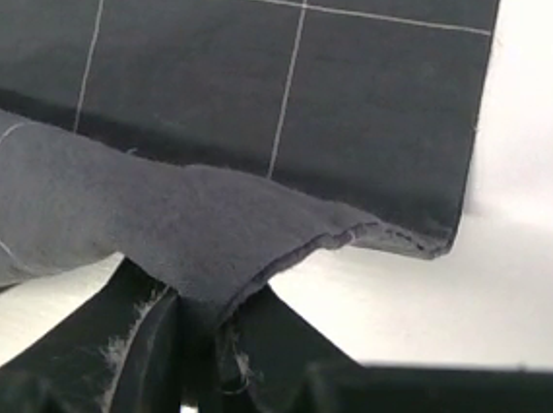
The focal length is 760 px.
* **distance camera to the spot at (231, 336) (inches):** 3.5
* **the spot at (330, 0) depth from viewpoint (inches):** 11.8
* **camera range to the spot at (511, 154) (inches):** 11.4
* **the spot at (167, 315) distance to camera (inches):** 3.7
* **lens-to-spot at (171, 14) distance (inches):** 12.3
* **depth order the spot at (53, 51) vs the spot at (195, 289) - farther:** spot at (53, 51)
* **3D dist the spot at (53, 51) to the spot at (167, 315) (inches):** 10.1
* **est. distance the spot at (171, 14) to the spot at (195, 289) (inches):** 9.0
